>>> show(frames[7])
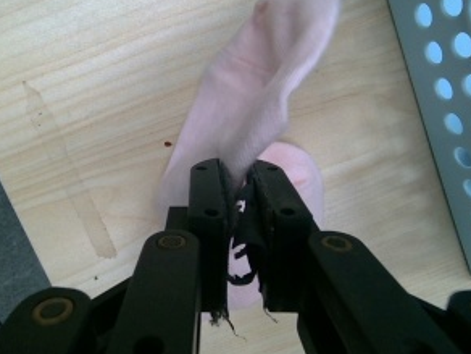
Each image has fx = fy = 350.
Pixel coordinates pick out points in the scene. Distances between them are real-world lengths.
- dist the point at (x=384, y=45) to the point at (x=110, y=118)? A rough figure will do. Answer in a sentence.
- In the real scene, the point at (x=384, y=45) and the point at (x=110, y=118) are separated by 13 cm, point to point.
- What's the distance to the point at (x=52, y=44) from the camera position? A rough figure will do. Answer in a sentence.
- The point at (x=52, y=44) sits 15 cm from the camera.
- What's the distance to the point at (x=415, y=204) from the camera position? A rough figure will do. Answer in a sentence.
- The distance from the camera to the point at (x=415, y=204) is 18 cm.
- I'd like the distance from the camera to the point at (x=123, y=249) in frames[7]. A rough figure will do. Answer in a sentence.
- The image puts the point at (x=123, y=249) in frames[7] at a depth of 16 cm.
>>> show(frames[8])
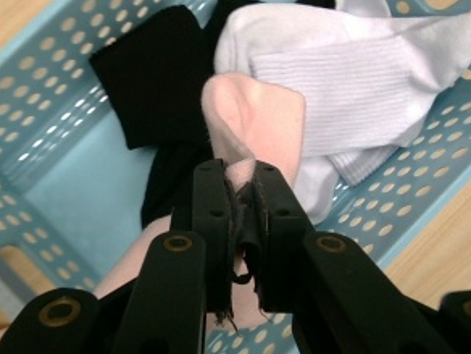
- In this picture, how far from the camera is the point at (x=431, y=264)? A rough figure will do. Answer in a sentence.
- The depth of the point at (x=431, y=264) is 28 cm.
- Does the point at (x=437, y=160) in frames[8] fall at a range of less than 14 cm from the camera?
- Nope.
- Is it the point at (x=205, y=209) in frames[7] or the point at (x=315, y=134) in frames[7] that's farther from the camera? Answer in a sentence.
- Of the point at (x=205, y=209) in frames[7] and the point at (x=315, y=134) in frames[7], the one sitting further away is the point at (x=315, y=134) in frames[7].
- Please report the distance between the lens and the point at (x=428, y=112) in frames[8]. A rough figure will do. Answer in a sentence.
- The z-distance from the camera to the point at (x=428, y=112) in frames[8] is 26 cm.
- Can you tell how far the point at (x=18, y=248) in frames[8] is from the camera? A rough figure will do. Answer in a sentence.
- The distance from the camera to the point at (x=18, y=248) in frames[8] comes out to 19 cm.
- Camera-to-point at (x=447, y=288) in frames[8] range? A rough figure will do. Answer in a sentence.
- Measured from the camera, the point at (x=447, y=288) in frames[8] is 28 cm away.
